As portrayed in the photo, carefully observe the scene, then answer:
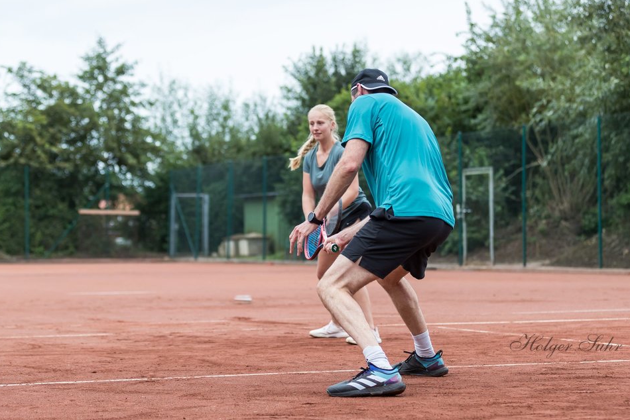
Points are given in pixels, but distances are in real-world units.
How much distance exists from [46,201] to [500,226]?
17.3m

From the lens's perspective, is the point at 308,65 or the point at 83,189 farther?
the point at 308,65

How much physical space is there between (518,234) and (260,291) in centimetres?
1006

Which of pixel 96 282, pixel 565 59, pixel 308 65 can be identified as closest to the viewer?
pixel 96 282

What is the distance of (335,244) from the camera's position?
21.0 ft

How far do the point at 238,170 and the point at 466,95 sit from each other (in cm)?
790

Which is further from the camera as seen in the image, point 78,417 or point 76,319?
point 76,319

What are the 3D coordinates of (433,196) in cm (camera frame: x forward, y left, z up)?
(552, -63, 7)

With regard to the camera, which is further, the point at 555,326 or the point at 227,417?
the point at 555,326

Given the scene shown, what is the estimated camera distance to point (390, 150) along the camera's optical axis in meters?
5.56

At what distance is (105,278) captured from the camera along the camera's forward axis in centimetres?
2182

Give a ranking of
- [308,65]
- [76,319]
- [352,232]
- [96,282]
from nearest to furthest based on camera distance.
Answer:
[352,232] → [76,319] → [96,282] → [308,65]

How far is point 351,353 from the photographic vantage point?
24.0 ft

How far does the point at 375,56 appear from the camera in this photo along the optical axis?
2076 inches

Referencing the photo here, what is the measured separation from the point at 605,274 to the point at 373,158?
1604 cm

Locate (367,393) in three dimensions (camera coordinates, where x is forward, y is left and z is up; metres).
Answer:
(5.29, -0.27, -0.93)

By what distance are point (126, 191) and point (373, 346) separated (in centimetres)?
3230

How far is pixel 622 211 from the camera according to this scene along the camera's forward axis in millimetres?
21332

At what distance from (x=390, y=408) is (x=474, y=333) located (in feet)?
12.2

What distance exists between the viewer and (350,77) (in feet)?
146

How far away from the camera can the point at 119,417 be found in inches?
187

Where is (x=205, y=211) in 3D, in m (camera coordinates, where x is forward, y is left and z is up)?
(35.16, 3.68, -0.05)

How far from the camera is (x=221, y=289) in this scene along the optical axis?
16.6 metres
